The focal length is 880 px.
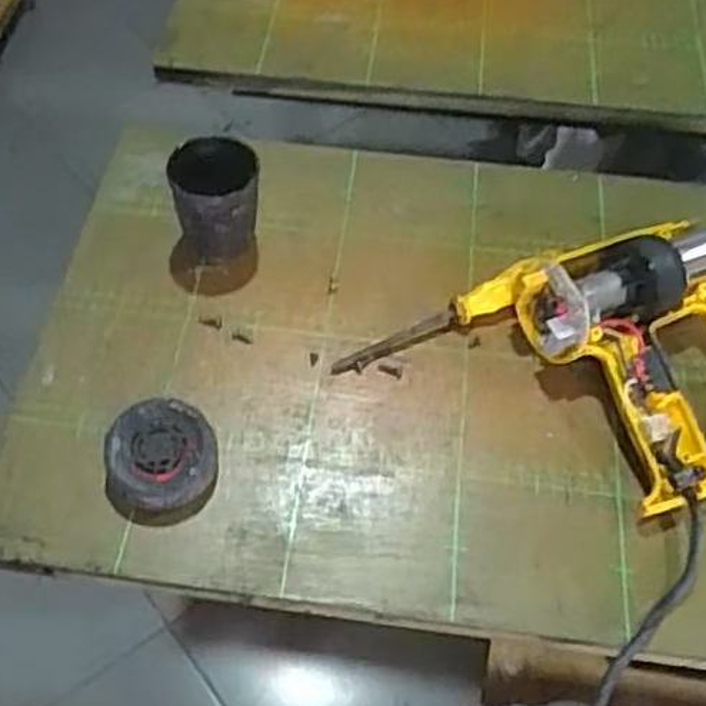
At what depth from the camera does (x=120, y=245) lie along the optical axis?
674mm

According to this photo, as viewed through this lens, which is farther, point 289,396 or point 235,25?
point 235,25

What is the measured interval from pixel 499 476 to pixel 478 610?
0.092 meters

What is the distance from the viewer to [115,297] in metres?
0.644

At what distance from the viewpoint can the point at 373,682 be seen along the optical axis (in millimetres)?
1415

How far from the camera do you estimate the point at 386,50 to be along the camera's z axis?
2.706 feet

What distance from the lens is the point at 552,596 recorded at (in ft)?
1.713

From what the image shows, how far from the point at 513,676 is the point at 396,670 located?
1.058ft

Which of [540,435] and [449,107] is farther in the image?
[449,107]

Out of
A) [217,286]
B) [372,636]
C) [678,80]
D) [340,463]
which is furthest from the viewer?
[372,636]

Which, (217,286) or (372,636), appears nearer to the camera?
(217,286)

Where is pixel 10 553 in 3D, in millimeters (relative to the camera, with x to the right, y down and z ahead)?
(-209, 123, 522)

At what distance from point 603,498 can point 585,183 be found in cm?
28.5

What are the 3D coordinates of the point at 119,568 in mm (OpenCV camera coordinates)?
(-141, 130, 518)

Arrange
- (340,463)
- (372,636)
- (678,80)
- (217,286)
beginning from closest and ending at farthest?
(340,463)
(217,286)
(678,80)
(372,636)

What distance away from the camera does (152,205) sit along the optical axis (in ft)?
2.273

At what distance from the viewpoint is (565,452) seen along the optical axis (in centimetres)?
58.9

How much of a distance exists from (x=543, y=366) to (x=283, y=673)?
1.009m

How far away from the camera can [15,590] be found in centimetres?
156.2

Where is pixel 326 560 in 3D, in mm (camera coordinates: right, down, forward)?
(-17, 128, 535)

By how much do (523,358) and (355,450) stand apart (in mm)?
144

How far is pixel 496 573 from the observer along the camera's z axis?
53.2 centimetres

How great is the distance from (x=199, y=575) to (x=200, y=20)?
2.033ft
